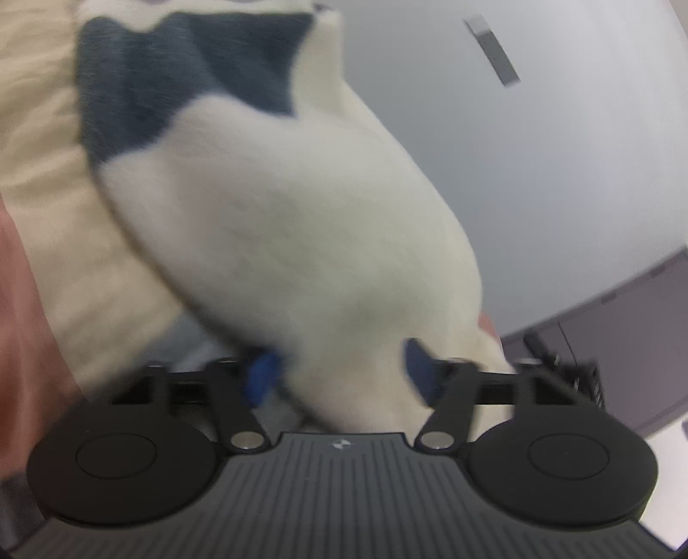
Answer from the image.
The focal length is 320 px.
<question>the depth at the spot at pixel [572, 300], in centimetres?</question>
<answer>151.2 centimetres.</answer>
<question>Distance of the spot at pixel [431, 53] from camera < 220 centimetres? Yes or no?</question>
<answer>Yes.</answer>
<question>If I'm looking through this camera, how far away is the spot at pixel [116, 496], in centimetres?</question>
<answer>3.6 centimetres.</answer>
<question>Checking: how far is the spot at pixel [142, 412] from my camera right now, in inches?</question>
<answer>2.5 inches.</answer>
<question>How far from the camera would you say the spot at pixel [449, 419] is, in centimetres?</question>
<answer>6.9 centimetres.</answer>
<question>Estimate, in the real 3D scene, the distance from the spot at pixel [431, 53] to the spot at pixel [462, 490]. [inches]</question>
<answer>56.4 inches.</answer>
